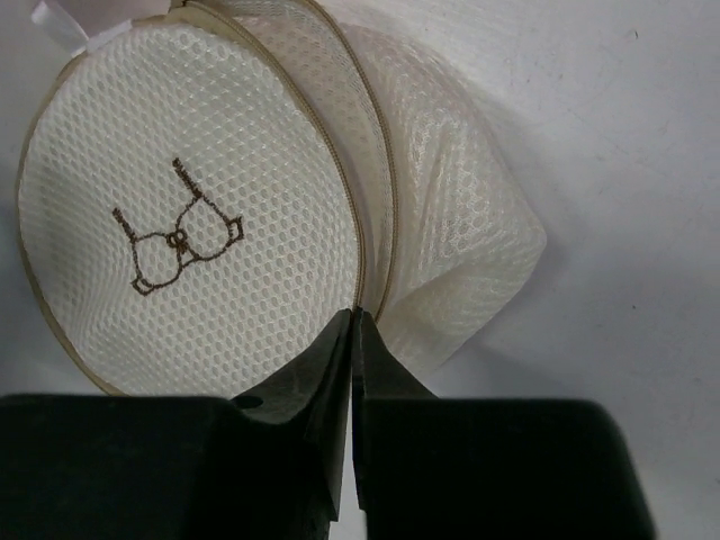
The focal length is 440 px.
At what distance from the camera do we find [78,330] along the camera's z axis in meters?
0.20

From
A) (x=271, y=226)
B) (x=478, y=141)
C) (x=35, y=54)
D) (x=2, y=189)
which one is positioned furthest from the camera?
(x=2, y=189)

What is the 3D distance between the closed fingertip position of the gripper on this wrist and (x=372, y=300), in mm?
13

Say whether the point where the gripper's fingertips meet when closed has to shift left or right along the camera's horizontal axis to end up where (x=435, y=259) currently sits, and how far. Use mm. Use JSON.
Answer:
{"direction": "right", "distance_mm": 28}

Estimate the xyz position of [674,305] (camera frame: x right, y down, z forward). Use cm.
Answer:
(11.3, 1.4, 16.3)

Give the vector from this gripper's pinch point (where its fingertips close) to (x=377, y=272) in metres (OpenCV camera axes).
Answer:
(0.008, -0.017, 0.008)

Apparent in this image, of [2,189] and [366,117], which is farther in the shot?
[2,189]

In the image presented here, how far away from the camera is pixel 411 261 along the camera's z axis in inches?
6.07

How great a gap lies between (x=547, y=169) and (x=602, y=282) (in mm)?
48

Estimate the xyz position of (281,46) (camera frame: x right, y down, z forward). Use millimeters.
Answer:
(-30, -75, 150)

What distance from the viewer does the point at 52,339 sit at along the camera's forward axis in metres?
0.25

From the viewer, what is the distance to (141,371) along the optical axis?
190mm

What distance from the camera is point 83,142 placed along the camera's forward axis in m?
0.17

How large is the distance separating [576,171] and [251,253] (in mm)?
126

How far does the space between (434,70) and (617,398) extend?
0.14m

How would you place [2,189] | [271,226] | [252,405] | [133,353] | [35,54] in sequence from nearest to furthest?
[252,405], [271,226], [133,353], [35,54], [2,189]

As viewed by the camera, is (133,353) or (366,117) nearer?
(366,117)

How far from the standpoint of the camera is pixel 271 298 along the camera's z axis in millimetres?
168

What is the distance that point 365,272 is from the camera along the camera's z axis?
0.509ft

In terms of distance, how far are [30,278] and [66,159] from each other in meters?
0.06

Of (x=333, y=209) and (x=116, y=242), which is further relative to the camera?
(x=116, y=242)

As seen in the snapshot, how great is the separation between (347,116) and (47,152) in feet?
0.41

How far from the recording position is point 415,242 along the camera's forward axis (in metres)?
0.15

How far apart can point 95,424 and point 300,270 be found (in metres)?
0.13

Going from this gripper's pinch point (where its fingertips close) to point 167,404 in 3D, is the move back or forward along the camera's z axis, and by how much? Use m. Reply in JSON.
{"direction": "back", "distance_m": 0.115}

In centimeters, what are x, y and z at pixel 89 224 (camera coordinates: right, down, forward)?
(-11.6, -1.8, 18.3)

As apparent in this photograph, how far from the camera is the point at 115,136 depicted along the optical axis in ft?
0.55
